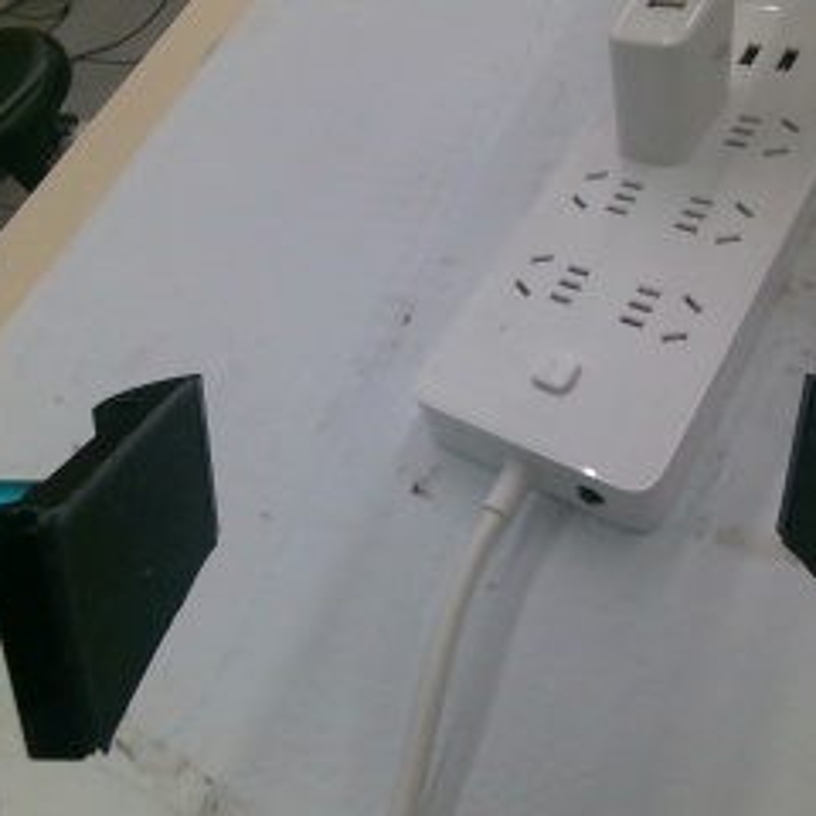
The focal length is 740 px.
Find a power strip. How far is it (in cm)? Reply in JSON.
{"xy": [583, 365], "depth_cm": 23.0}
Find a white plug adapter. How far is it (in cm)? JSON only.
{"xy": [657, 134], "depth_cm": 25.4}
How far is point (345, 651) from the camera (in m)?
0.235
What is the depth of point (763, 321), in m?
0.251
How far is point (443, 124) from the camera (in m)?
0.354
